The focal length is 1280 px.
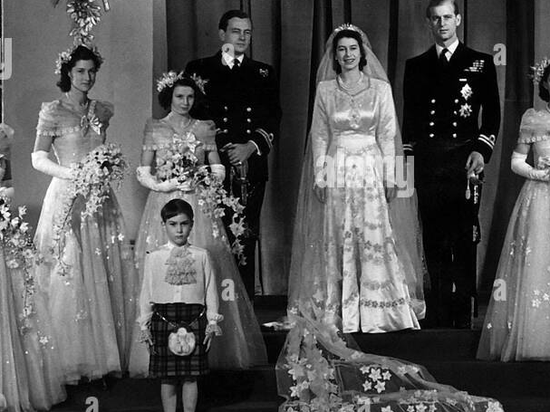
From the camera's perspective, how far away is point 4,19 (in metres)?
7.18

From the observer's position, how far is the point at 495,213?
748 cm

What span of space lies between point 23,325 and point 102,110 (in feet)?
4.02

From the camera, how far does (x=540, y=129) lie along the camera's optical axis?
6.05 metres

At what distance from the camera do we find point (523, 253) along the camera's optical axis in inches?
232

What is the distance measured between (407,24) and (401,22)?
0.04 m

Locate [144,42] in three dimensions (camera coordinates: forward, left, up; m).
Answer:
(7.48, 0.75, 0.95)

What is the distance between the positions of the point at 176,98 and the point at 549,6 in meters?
2.57

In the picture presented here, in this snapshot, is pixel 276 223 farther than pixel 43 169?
Yes

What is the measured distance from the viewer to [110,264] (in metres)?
6.05

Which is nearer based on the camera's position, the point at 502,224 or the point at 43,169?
the point at 43,169

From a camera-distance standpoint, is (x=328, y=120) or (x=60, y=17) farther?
(x=60, y=17)

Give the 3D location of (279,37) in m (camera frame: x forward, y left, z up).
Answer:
(7.52, -0.03, 0.98)

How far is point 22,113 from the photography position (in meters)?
7.14

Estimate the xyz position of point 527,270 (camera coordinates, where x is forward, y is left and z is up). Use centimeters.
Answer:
(585, -116, -30)

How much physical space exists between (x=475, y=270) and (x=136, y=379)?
173 centimetres

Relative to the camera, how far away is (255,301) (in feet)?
23.9

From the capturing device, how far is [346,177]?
6.00 metres

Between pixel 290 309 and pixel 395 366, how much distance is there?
0.65 m

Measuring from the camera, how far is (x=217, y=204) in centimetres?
602

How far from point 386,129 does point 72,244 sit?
1555 millimetres
